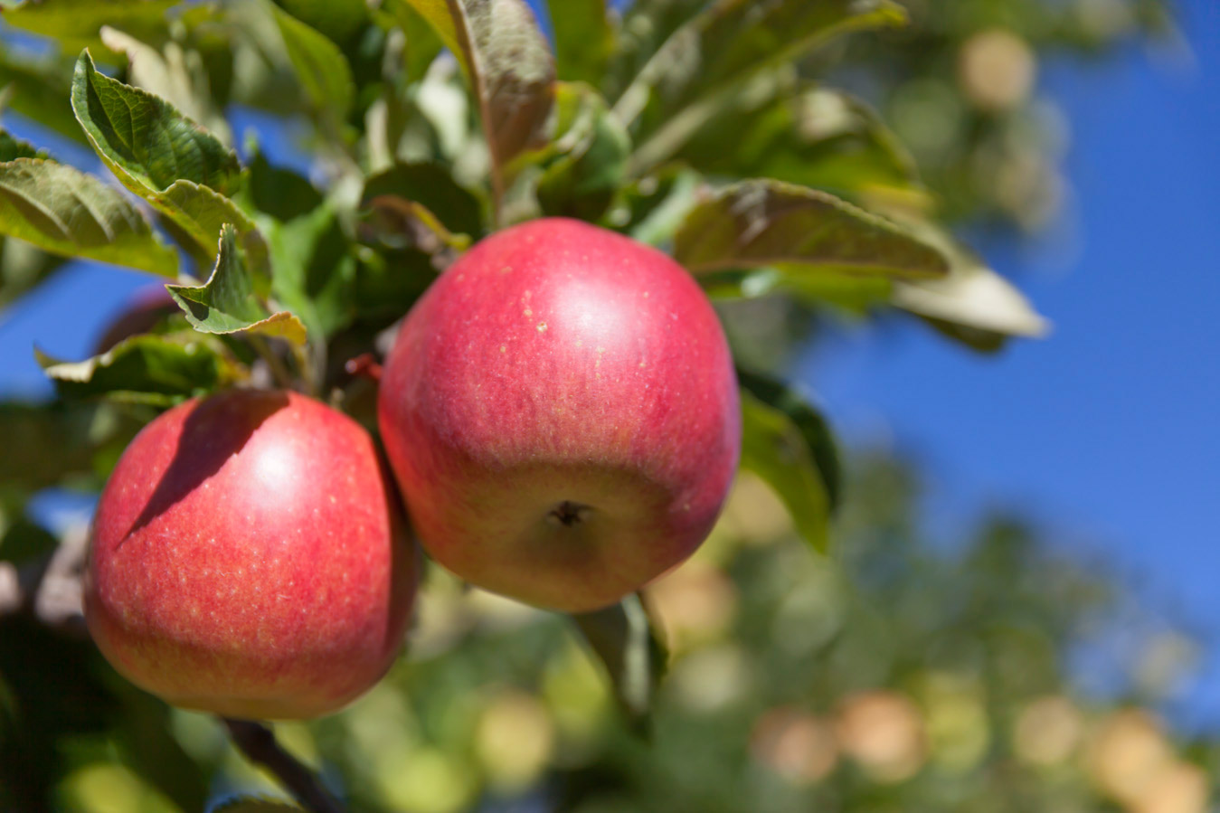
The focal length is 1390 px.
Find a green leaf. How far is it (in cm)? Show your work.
Position in the image: (798, 236)
Opposite edges: (684, 223), (944, 258)
Size in pixels = √((944 − 684)² + (258 − 223)²) = 262 px
Actual size ≈ 5.7 cm
Distance from the camera = focal length × actual size ÷ size in pixels = 1390 × 5.7 ÷ 262 = 30.2 cm
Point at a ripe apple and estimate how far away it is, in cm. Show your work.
Position in the image: (562, 416)
Opposite edges: (554, 219), (569, 610)
Size in pixels = √((569 − 554)² + (610 − 219)²) = 391 px
Actual size ≈ 7.7 cm
Distance from the camera = focal length × actual size ÷ size in pixels = 1390 × 7.7 ÷ 391 = 27.4 cm
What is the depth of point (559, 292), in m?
0.274
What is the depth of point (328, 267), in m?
0.317
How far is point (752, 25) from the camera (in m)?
0.341
